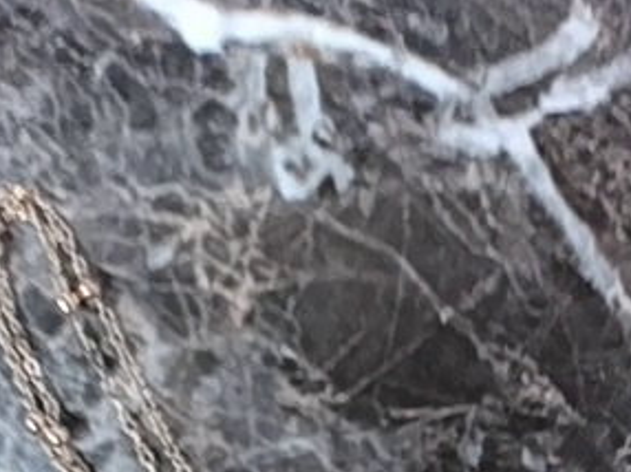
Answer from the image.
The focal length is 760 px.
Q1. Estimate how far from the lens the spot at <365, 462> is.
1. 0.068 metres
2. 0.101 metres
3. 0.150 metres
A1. 2

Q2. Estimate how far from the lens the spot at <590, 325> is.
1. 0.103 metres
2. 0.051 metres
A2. 1

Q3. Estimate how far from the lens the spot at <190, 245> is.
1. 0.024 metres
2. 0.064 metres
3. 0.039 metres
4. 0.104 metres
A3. 4

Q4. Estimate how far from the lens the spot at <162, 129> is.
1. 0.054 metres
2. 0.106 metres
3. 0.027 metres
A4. 2

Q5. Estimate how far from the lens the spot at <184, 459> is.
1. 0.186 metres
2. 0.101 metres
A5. 2

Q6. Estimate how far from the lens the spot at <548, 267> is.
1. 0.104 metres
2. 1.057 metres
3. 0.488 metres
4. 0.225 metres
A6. 1

